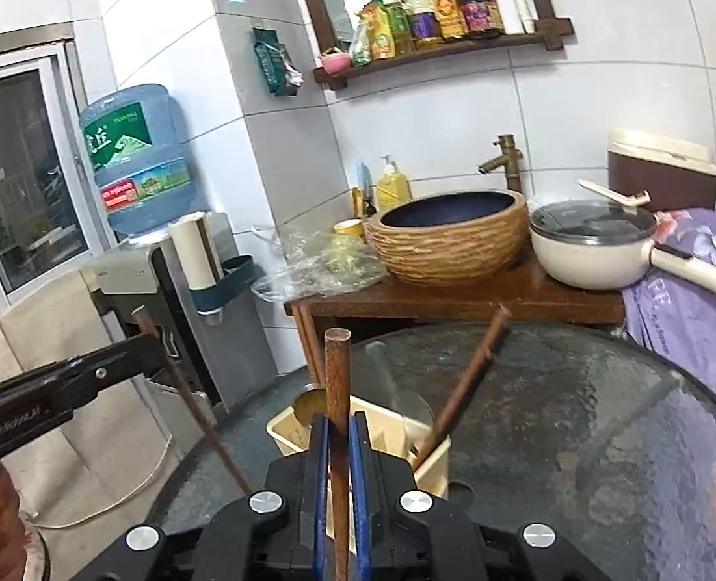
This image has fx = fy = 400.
| point (x=417, y=232) depth value | 810 millimetres |
| depth reading for point (x=88, y=21) | 882 millimetres |
| point (x=361, y=78) camera distance | 1133 millimetres |
